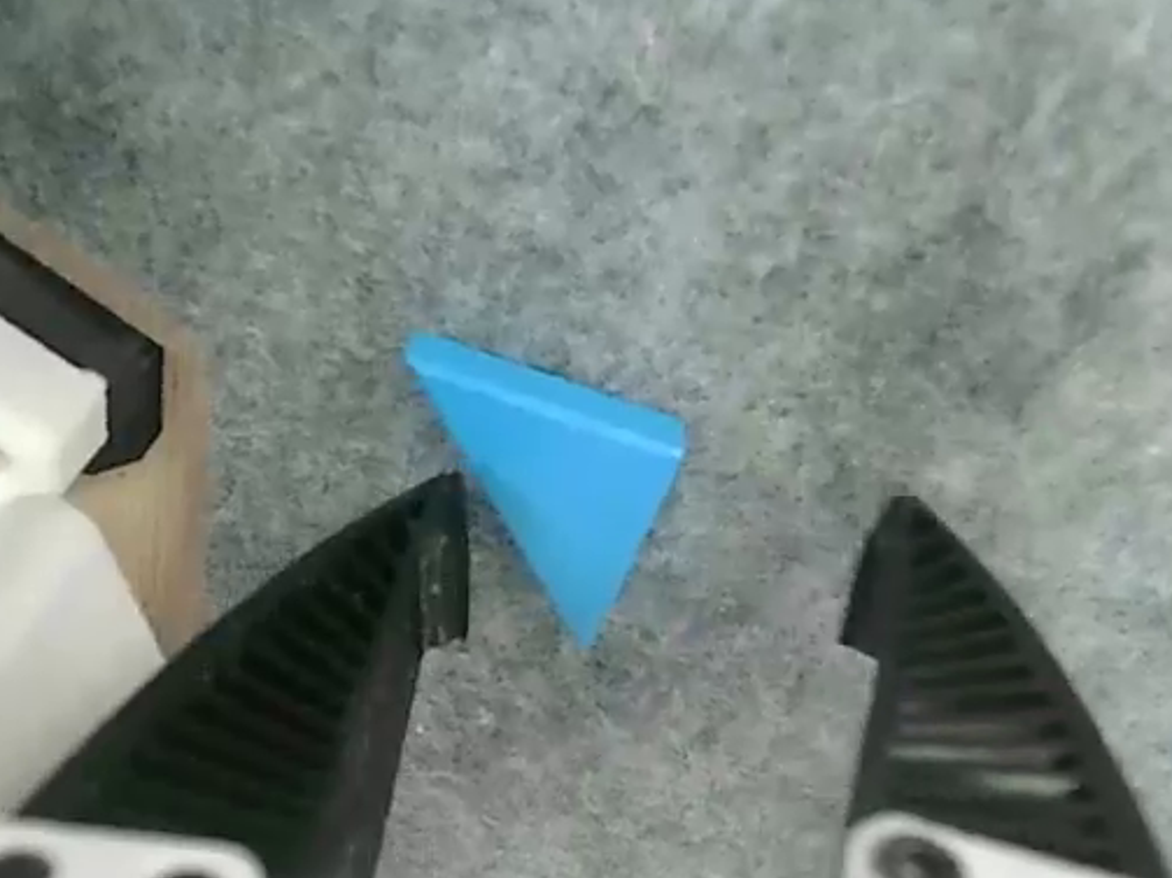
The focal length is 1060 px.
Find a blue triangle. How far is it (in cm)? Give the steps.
Pixel: (576, 464)
Edges: (489, 497), (635, 405)
Size in the image = sqrt((635 - 489)^2 + (497 - 405)^2) = 173 px
Physical size: about 2.2 cm
Distance from the camera = focal length * physical size / size in the image = 1060 * 2.2 / 173 = 13.5 cm
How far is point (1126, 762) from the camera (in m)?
0.153
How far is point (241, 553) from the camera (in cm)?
14.1
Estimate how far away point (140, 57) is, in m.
0.111
